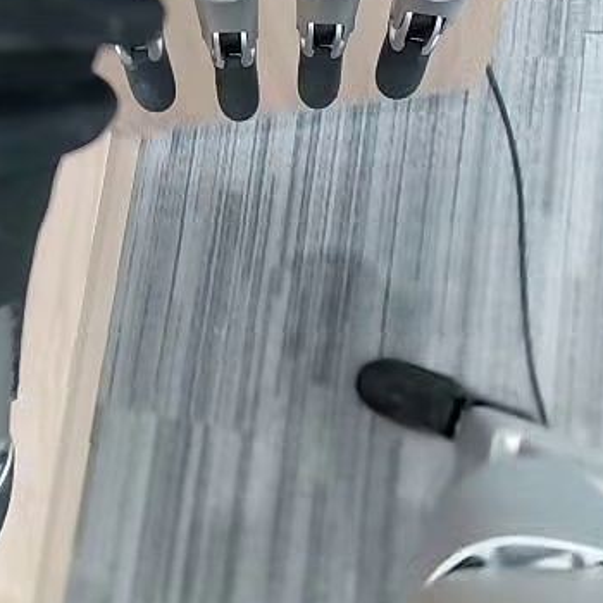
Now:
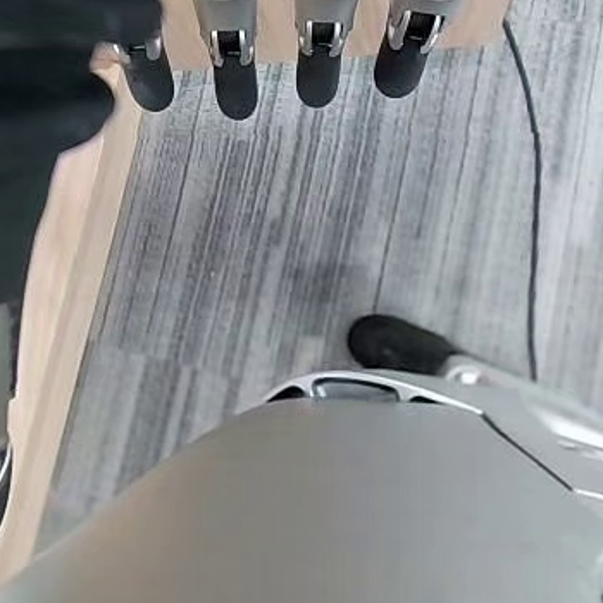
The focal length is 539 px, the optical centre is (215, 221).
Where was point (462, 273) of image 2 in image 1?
[465, 312]
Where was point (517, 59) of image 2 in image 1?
[499, 101]
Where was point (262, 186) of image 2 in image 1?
[259, 236]
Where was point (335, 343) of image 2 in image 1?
[344, 391]
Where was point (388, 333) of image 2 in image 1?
[396, 378]
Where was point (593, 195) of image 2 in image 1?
[587, 228]
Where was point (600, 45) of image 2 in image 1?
[582, 77]
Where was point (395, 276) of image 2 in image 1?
[398, 319]
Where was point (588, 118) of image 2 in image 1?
[576, 150]
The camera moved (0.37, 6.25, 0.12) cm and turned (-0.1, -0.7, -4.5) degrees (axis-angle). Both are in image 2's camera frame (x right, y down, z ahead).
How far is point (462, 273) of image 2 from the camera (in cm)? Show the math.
Match in image 1: (465, 312)
Lens distortion: small
Without the rotation = (465, 312) rotated by (0.1, 0.7, 4.5) degrees = (465, 331)
Disparity in y = 331 − 273 = 58 px
Pixels from centre = 331 − 221 = 110 px
Depth = (focal length × move down − pixels from centre × move ahead) / disparity = (539 × 6.25 − 110 × 0.12) / 58 = (3368.75 − 13.2) / 58 = 3355.55 / 58 = 57.9 cm
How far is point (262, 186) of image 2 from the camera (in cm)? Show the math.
Match in image 1: (259, 236)
Lens distortion: small
Without the rotation = (259, 236) rotated by (0.1, 0.7, 4.5) degrees = (264, 239)
Disparity in y = 239 − 186 = 53 px
Pixels from centre = 239 − 221 = 18 px
Depth = (focal length × move down − pixels from centre × move ahead) / disparity = (539 × 6.25 − 18 × 0.12) / 53 = (3368.75 − 2.16) / 53 = 3366.59 / 53 = 63.5 cm
